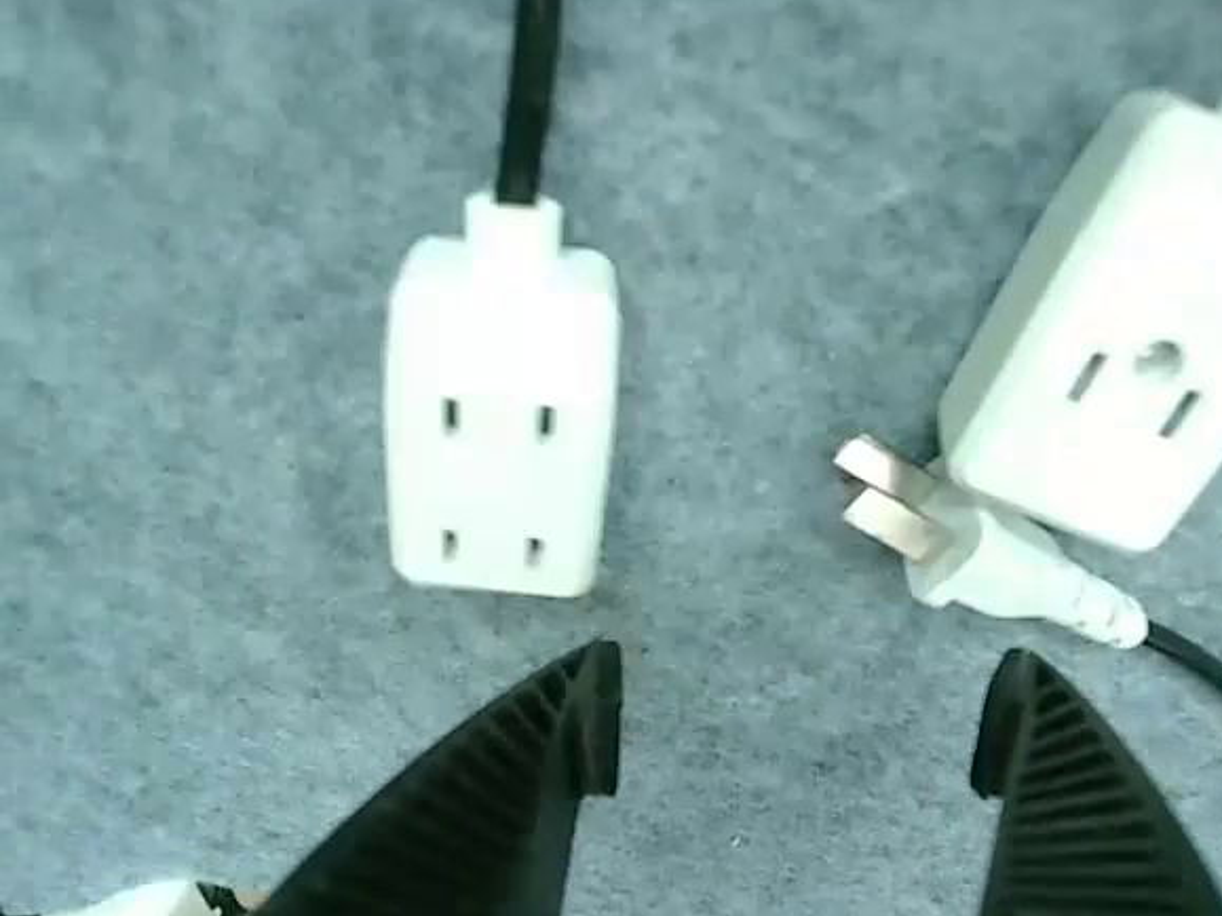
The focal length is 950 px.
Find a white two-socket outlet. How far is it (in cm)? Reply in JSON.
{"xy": [503, 412], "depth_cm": 12.7}
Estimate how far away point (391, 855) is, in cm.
8.7
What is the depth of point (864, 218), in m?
0.13
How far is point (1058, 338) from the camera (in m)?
0.11
